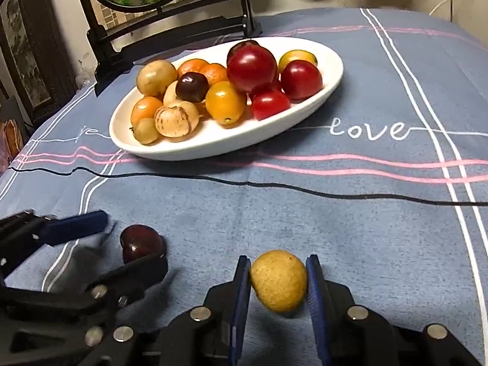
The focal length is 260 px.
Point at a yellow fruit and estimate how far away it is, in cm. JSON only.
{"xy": [278, 280], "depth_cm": 10.9}
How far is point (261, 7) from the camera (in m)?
0.890
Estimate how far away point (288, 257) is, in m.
0.116
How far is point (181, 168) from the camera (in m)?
0.207
